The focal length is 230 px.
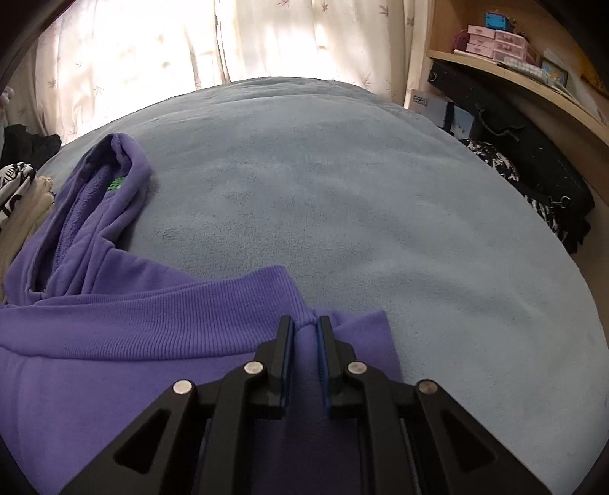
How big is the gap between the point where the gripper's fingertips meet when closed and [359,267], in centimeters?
5.6

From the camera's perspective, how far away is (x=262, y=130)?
0.310m

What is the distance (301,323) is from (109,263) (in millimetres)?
142

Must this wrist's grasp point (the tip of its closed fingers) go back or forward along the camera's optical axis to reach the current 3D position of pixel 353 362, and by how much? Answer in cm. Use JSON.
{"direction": "back", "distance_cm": 5.0}

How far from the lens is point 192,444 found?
4.7 centimetres

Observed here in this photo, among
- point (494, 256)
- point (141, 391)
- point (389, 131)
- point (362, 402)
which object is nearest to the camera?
point (362, 402)

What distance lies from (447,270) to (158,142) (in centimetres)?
44.6

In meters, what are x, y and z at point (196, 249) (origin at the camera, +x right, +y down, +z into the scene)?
(-0.081, -0.009, 0.161)

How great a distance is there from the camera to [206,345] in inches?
4.31

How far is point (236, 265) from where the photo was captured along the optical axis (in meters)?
0.153

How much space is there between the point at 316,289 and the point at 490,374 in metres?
0.133

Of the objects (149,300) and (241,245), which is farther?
(241,245)

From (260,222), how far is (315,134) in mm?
197

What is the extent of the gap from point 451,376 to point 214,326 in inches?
5.56

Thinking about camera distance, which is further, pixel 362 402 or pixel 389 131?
pixel 389 131

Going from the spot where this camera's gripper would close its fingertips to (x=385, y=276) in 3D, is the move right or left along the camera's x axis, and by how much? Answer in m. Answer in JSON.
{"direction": "right", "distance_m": 0.054}

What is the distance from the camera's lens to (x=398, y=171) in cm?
24.6

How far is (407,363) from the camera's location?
0.373 ft

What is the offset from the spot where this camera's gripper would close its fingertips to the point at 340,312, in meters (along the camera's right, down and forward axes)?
(0.020, -0.007, 0.003)

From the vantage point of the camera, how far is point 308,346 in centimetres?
10.7

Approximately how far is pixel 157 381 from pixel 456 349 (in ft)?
0.573

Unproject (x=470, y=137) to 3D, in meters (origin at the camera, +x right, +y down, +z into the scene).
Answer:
(0.581, -0.437, 0.575)

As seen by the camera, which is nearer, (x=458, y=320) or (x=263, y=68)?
(x=458, y=320)

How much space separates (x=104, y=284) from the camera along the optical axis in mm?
119

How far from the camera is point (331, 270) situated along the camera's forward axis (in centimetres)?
15.4

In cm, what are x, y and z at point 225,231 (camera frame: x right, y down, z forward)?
(-6.2, -2.4, 17.4)

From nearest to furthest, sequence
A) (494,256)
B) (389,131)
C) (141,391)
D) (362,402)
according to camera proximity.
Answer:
(362,402)
(141,391)
(494,256)
(389,131)
